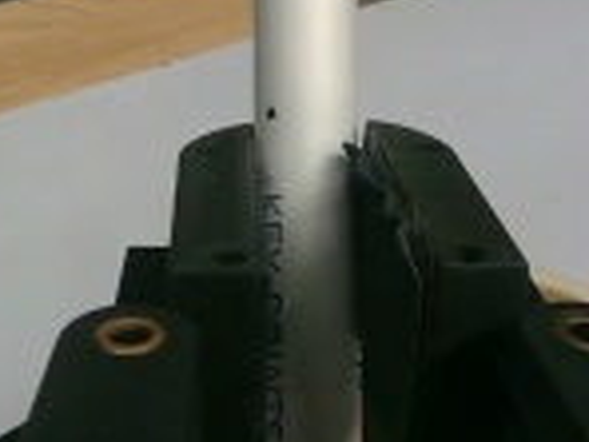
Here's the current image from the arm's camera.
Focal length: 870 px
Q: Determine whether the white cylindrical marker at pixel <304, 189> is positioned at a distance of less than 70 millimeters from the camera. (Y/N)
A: N.
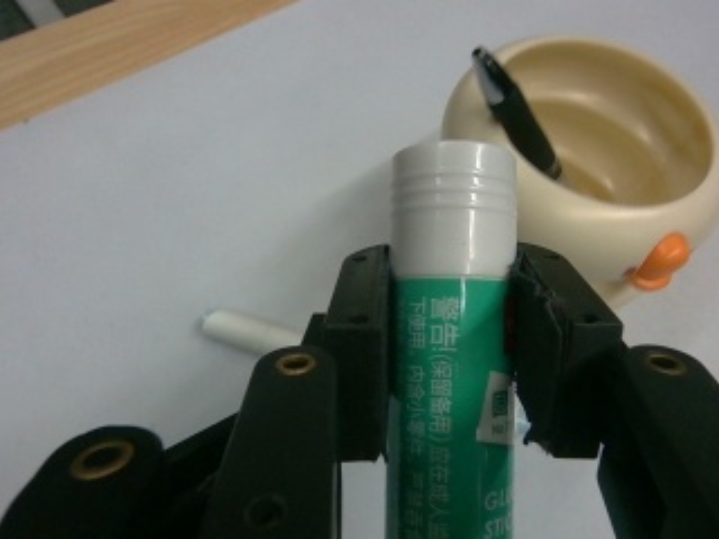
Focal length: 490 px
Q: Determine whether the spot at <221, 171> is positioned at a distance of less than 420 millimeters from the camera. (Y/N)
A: Y.
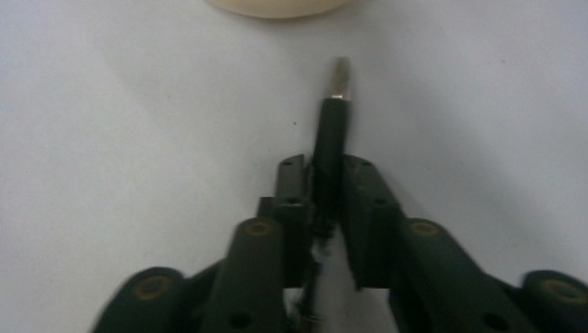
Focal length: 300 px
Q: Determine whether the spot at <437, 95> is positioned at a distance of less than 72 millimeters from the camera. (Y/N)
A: N.
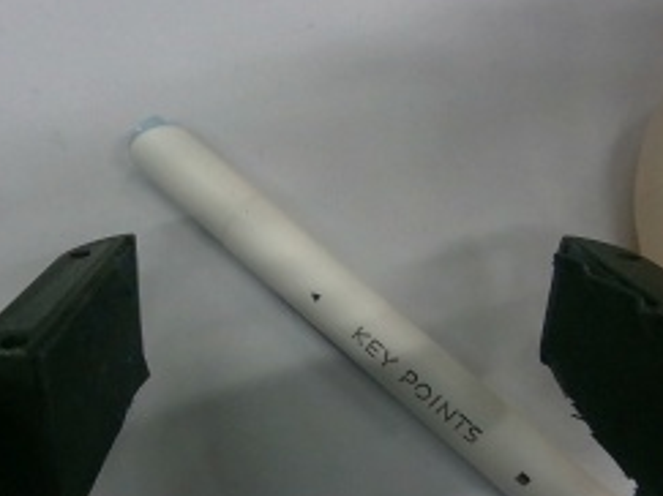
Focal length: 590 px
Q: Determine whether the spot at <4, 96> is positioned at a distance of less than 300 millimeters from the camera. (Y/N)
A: Y.
